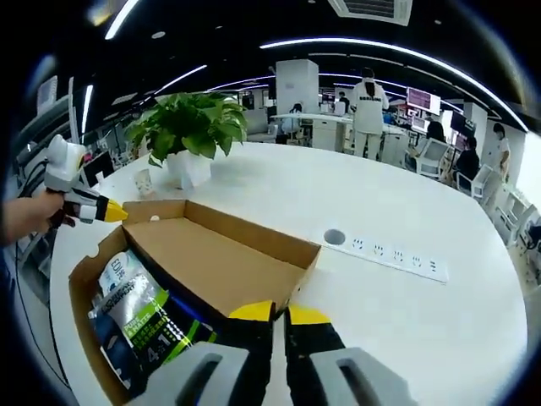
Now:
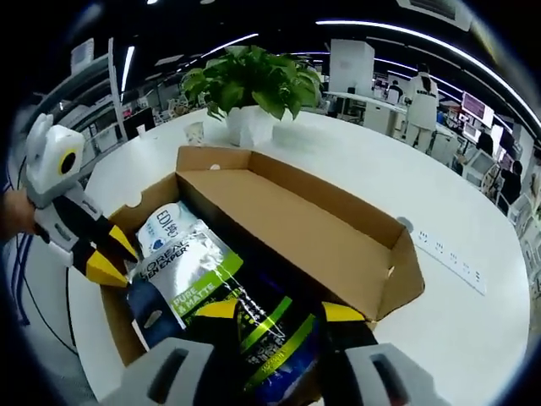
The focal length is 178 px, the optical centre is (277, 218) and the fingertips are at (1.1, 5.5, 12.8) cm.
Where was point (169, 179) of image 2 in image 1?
[118, 232]
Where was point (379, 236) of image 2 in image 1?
[295, 260]
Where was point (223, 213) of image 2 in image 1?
[156, 263]
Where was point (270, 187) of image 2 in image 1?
[201, 231]
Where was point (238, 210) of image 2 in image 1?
[169, 258]
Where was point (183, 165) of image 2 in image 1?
[128, 219]
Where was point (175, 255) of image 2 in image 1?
[124, 293]
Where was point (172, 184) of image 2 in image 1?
[120, 236]
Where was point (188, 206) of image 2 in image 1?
[135, 253]
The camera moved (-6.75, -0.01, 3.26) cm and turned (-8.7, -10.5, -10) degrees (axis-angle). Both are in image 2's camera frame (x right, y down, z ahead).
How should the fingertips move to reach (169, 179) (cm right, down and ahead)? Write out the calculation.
In image 1: (118, 232)
Lens distortion: too large to triangulate
Depth by eye: about 22.3 cm
Right of the camera: about -16.0 cm
Down from the camera: about -5.8 cm
From the fingertips = (right, down, depth) - fingertips = (-16.0, -5.8, 22.3) - (1.1, 5.5, 12.8) = (-17.1, -11.3, 9.5) cm
Between the fingers? no
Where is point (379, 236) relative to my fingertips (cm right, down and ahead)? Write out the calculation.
In image 1: (295, 260)
Lens distortion: too large to triangulate
Depth by eye: about 21.4 cm
Right of the camera: about 13.9 cm
Down from the camera: about 2.4 cm
From the fingertips = (right, down, depth) - fingertips = (13.9, 2.4, 21.4) - (1.1, 5.5, 12.8) = (12.8, -3.1, 8.6) cm
Between the fingers? no
